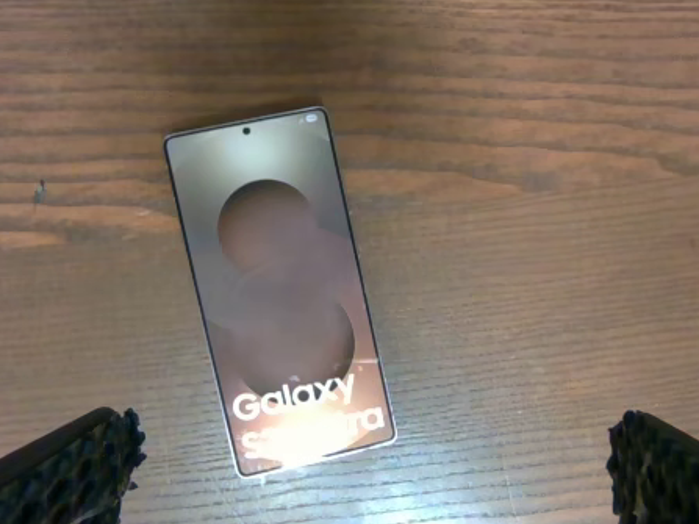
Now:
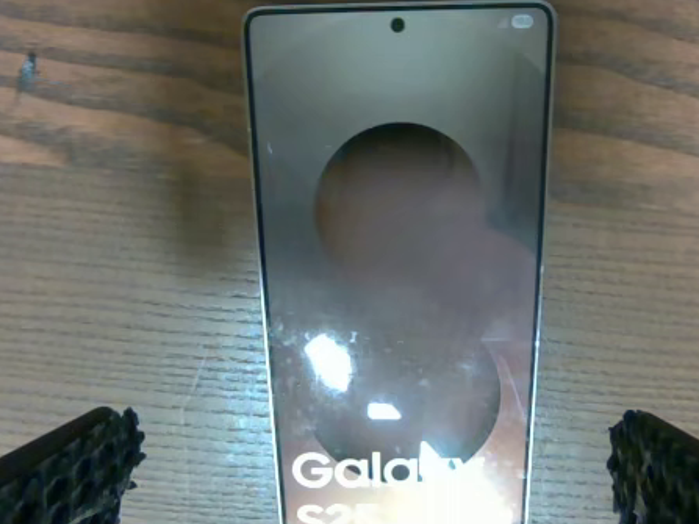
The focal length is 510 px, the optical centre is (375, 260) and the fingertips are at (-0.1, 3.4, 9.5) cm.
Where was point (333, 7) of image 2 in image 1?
[210, 127]
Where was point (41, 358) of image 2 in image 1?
[56, 371]
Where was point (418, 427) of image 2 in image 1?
[307, 362]
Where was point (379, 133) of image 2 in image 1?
[247, 188]
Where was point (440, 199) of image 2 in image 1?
[289, 218]
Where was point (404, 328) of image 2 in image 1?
[287, 302]
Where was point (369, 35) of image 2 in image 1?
[233, 138]
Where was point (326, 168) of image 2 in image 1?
[220, 213]
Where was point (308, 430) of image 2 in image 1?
[239, 379]
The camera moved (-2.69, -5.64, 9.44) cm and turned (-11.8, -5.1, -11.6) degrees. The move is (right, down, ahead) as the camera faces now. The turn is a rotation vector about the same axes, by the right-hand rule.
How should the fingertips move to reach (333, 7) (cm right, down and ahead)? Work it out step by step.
Same point in image 1: (210, 127)
Lens distortion: small
Without the rotation = (210, 127) rotated by (11.8, 5.1, 11.6) degrees = (290, -17)
Disparity in x = 290 - 333 = -43 px
Pixels from centre = 290 - 375 = -85 px
Depth = (focal length · move right - pixels from centre · move ahead) / disparity = (510 · (-2.69) - (-85) · 9.44) / (-43) = (-1371.9 - (-802.4)) / (-43) = -569.5 / (-43) = 13.2 cm
Right of the camera = (x - centre x) · depth / focal length = (333 - 375) · 13.2 / 510 = -1.1 cm
Down from the camera = (y - centre y) · depth / focal length = (7 - 260) · 13.2 / 510 = -6.5 cm
Offset = (right, down, depth) - fingertips = (-1.1, -6.5, 13.2) - (-0.1, 3.4, 9.5) = (-1.0, -9.9, 3.7) cm
Would closing now pinch that exact spot? no
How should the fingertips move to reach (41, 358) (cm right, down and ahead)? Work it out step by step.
Same point in image 1: (56, 371)
Lens distortion: small
Without the rotation = (56, 371) rotated by (11.8, 5.1, 11.6) degrees = (114, 205)
Disparity in y = 205 - 358 = -153 px
Pixels from centre = 205 - 260 = -55 px
Depth = (focal length · move down - pixels from centre · move ahead) / disparity = (510 · (-5.64) - (-55) · 9.44) / (-153) = (-2876.4 - (-519.2)) / (-153) = -2357.2 / (-153) = 15.4 cm
Right of the camera = (x - centre x) · depth / focal length = (41 - 375) · 15.4 / 510 = -10.1 cm
Down from the camera = (y - centre y) · depth / focal length = (358 - 260) · 15.4 / 510 = 3.0 cm
Offset = (right, down, depth) - fingertips = (-10.1, 3.0, 15.4) - (-0.1, 3.4, 9.5) = (-10.0, -0.4, 5.9) cm
Would closing now pinch that exact spot? no
